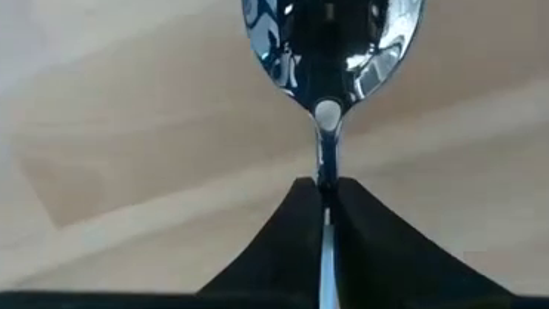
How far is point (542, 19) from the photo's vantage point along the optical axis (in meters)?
0.114

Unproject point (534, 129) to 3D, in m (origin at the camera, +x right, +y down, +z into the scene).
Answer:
(0.068, -0.007, 0.124)

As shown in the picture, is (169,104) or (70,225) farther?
(70,225)

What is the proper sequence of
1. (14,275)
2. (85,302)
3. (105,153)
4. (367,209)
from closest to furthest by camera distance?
(85,302)
(367,209)
(105,153)
(14,275)

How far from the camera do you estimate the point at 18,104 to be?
0.475 ft

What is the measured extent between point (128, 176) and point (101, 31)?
1.74 inches

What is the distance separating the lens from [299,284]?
0.063 meters

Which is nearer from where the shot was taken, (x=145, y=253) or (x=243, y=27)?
(x=243, y=27)

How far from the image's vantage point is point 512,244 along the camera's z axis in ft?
0.450

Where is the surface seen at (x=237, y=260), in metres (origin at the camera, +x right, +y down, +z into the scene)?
(-0.005, 0.015, 0.070)

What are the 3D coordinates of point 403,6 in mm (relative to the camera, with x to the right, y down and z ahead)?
(25, -29, 91)

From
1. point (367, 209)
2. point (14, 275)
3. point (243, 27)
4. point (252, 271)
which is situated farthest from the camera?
point (14, 275)

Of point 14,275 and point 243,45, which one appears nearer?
point 243,45

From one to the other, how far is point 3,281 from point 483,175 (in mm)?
162

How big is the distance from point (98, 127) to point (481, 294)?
11.8 cm

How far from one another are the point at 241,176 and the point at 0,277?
0.098m

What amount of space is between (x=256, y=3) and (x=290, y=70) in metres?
0.015

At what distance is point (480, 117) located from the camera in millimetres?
125

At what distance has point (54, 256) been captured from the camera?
0.164 meters

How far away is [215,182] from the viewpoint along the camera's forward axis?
0.144 m

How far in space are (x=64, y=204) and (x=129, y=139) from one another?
3.4 cm

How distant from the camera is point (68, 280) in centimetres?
16.6

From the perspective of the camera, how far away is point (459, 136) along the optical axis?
128 millimetres
